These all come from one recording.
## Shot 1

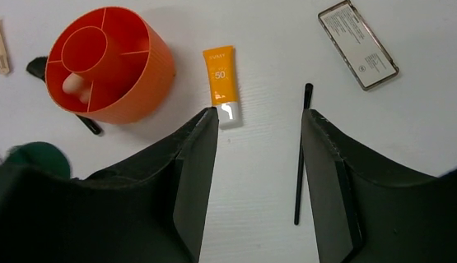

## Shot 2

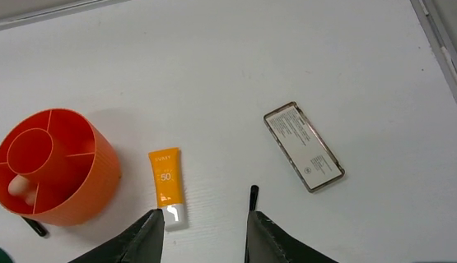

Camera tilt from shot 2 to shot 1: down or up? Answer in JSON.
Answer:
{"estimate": "down"}
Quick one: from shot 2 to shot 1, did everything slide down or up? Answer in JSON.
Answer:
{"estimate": "up"}
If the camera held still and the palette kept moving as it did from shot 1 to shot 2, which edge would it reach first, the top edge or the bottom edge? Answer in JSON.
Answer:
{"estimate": "the bottom edge"}
